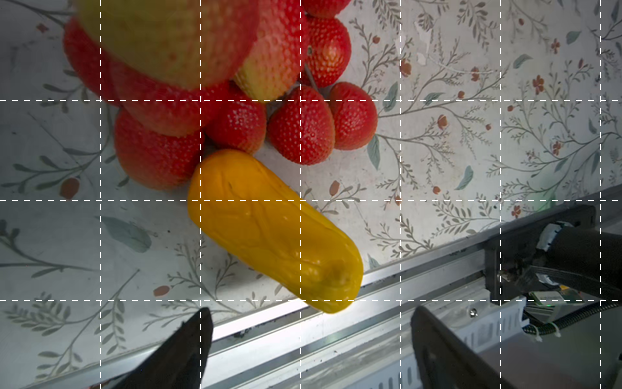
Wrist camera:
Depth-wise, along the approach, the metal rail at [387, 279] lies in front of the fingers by 7.9cm.
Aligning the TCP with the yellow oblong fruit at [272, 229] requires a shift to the left.
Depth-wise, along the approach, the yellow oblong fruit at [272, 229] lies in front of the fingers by 2.7cm.
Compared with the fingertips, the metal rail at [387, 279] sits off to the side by 6.9cm right.
